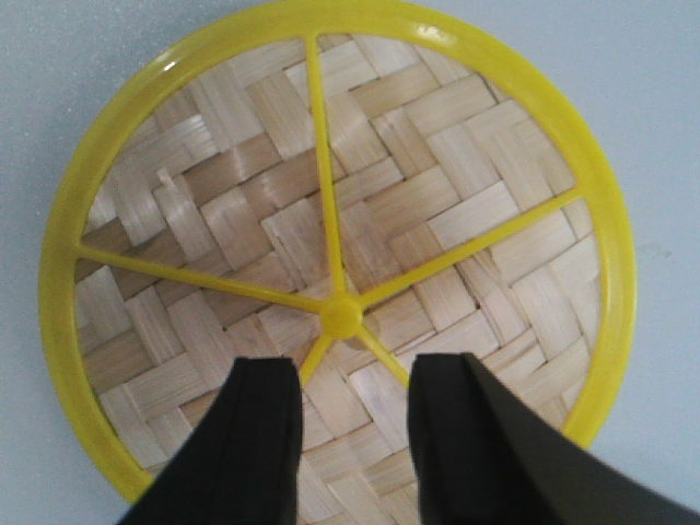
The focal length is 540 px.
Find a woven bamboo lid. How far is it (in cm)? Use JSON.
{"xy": [339, 201], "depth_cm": 18.1}
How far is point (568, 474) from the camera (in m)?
0.071
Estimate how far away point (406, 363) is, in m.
0.183
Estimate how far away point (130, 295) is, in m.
0.190
